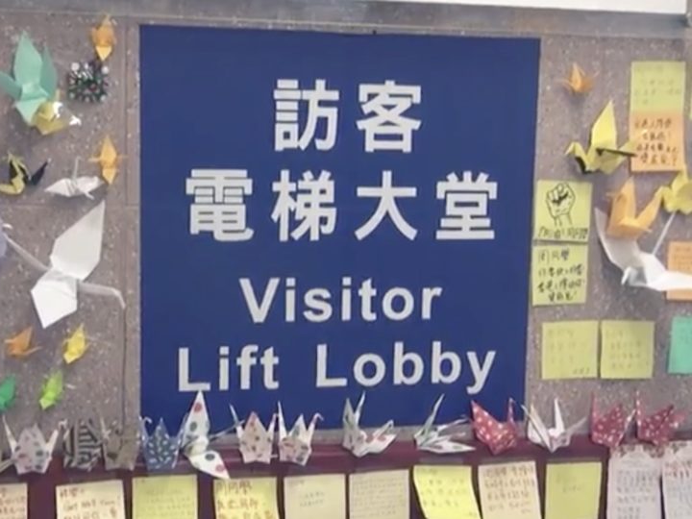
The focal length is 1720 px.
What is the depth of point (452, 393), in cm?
183.2
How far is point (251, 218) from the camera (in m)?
1.77
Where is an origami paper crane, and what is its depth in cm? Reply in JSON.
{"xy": [69, 268], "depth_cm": 173.4}
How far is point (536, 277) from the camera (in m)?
1.84
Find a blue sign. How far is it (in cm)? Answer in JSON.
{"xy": [333, 222], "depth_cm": 179.0}
